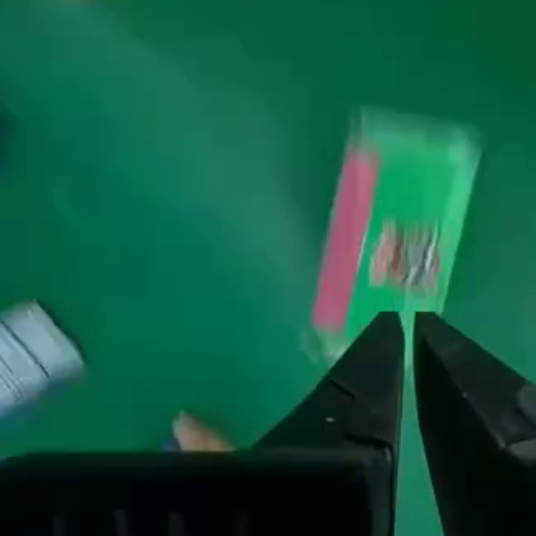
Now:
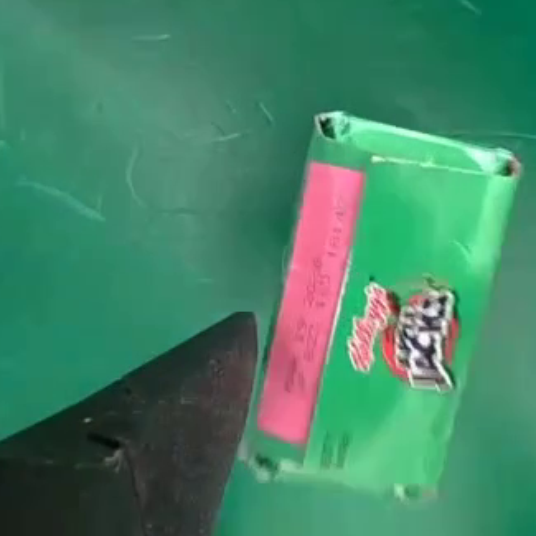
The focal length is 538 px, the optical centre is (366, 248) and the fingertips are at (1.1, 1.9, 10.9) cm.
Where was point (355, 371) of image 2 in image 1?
[372, 287]
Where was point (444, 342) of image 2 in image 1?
[431, 268]
